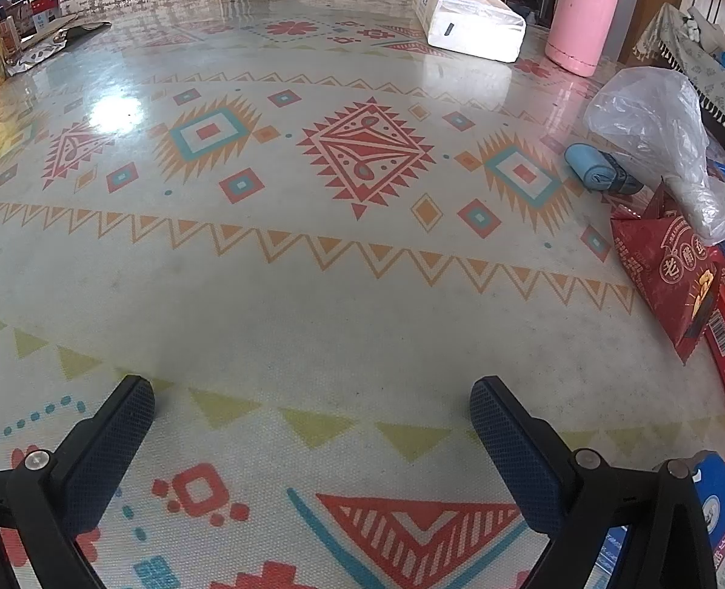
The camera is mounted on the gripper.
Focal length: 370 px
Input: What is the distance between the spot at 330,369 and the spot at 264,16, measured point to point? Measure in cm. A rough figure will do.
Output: 41 centimetres
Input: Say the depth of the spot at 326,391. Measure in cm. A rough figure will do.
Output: 12 centimetres
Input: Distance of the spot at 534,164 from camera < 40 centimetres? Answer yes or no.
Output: yes
